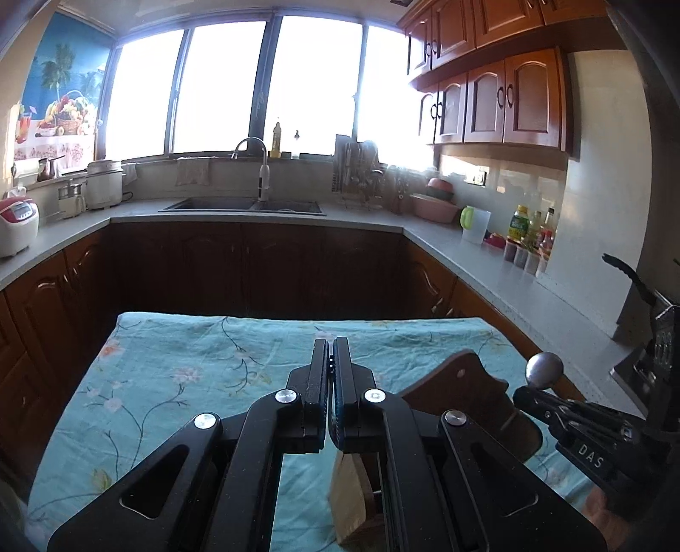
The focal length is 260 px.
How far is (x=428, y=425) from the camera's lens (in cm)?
6.7

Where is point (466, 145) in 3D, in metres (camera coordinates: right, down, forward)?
(0.731, -0.697, 1.106)

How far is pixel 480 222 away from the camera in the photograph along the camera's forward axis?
1.019 metres

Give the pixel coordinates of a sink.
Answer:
(242, 206)

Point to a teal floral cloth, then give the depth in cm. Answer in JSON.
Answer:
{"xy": [191, 365], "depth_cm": 32.9}

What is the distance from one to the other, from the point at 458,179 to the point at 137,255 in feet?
6.260

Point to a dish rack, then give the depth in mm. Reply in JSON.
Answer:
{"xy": [357, 170], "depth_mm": 1349}

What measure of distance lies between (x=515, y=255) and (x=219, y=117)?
187.6cm

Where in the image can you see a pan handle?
(631,274)

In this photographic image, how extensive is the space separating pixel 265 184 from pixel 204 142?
66.8 centimetres

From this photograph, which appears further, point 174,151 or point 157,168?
point 174,151

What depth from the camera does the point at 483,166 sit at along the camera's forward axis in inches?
48.06

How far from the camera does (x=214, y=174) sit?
1399 mm

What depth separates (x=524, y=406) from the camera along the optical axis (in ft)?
0.450

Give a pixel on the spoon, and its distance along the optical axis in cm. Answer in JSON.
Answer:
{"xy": [544, 370], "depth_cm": 14.3}

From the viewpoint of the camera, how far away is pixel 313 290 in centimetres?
120.7

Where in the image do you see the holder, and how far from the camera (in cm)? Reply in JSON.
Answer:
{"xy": [468, 395], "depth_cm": 14.9}

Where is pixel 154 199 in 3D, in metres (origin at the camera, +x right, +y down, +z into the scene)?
(-1.081, -0.493, 1.327)

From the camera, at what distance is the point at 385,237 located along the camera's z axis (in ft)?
3.719

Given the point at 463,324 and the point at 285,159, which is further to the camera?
the point at 285,159

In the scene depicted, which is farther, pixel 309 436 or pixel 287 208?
pixel 287 208

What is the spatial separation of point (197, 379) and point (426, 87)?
182.6 cm

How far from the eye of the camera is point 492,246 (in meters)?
1.057
